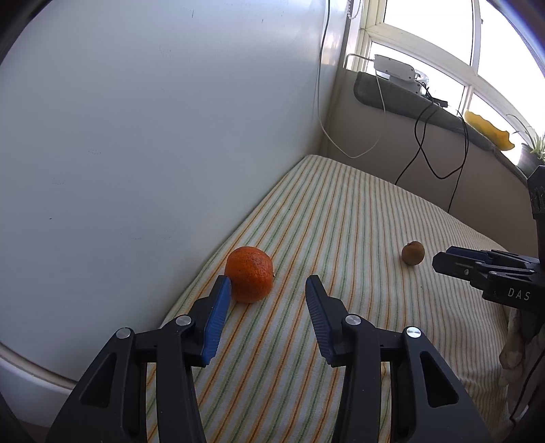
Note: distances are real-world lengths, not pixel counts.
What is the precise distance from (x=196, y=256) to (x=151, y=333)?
0.090 metres

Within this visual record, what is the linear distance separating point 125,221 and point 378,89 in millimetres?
540

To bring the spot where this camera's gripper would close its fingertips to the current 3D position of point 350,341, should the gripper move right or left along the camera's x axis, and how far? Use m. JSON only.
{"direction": "right", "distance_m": 0.029}

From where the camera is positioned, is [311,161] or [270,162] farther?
[311,161]

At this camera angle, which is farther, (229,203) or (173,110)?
(229,203)

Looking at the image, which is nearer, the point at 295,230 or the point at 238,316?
the point at 238,316

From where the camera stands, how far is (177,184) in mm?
105

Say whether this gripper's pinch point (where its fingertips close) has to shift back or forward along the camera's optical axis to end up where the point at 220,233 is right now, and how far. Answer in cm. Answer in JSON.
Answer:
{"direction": "forward", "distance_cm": 4.5}

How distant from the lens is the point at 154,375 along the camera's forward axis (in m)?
0.090

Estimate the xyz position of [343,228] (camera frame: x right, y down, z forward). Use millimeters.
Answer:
(80, 2, 214)

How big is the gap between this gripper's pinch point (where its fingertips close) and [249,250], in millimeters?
24

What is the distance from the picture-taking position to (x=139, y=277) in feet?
0.323

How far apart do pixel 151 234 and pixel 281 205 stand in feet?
0.507

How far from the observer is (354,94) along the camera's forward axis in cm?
40.1

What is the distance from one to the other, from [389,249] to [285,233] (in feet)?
0.384

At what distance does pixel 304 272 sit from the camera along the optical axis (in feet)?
0.540

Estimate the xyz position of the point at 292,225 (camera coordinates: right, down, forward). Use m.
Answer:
(0.023, -0.001, 0.206)

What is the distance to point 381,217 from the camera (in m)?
0.240

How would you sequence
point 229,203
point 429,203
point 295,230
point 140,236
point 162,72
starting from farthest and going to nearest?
point 429,203 → point 295,230 → point 229,203 → point 140,236 → point 162,72

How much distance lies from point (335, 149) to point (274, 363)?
0.515 metres

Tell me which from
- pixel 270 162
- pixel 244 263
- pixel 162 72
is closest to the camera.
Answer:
pixel 162 72

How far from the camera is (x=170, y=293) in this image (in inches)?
5.19

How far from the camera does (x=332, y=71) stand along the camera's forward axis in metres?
0.336

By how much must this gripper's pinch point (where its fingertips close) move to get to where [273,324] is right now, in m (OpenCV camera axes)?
(0.003, 0.031, -0.001)

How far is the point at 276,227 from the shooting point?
0.664ft

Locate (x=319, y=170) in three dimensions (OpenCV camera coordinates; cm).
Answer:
(7.9, -8.6, 30.8)

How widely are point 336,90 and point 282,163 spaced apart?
1.079ft
